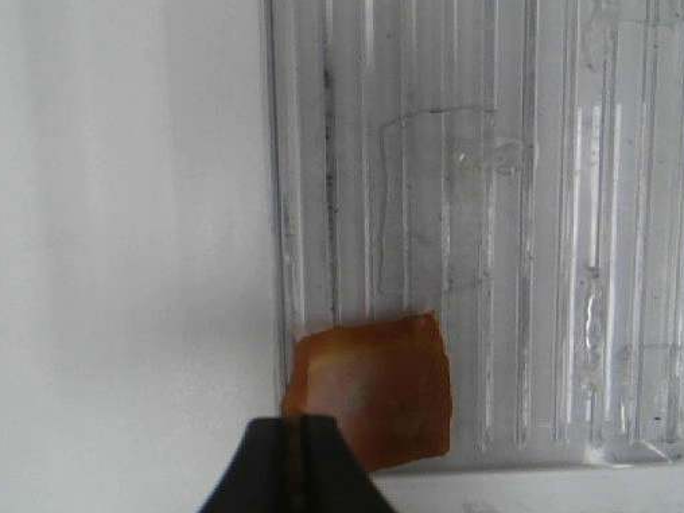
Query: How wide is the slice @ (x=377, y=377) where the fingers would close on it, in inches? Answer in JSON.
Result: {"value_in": 1.9}
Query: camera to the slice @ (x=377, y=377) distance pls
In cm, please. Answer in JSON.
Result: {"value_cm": 18.8}
